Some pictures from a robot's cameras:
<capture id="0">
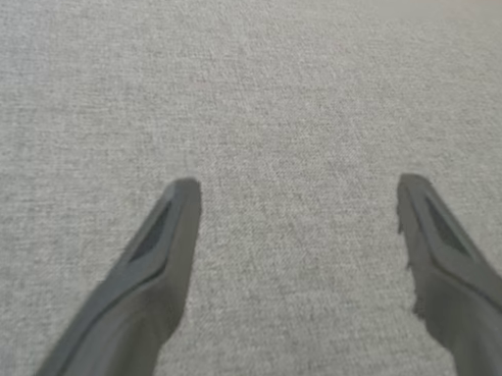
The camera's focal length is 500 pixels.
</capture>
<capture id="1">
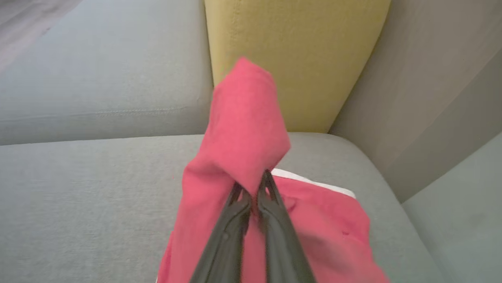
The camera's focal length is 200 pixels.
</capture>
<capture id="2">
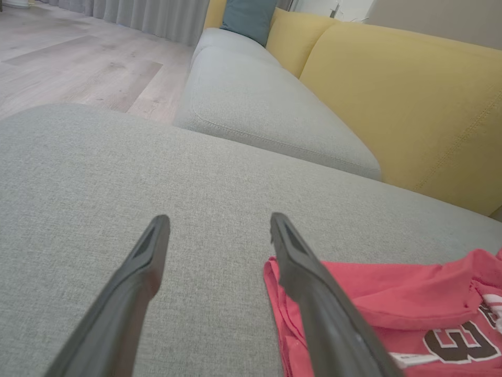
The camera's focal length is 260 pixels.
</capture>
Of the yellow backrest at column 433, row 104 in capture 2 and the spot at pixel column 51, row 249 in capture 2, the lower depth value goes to the spot at pixel column 51, row 249 in capture 2.
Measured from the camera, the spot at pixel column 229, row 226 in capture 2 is 24.6 cm away.
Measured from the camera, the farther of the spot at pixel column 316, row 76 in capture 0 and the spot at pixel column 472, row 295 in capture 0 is the spot at pixel column 316, row 76 in capture 0.
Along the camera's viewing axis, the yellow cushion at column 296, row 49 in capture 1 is 35.7 cm out.
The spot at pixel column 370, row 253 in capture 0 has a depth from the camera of 15.7 cm.
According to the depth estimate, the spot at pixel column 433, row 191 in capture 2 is 69.4 cm from the camera.
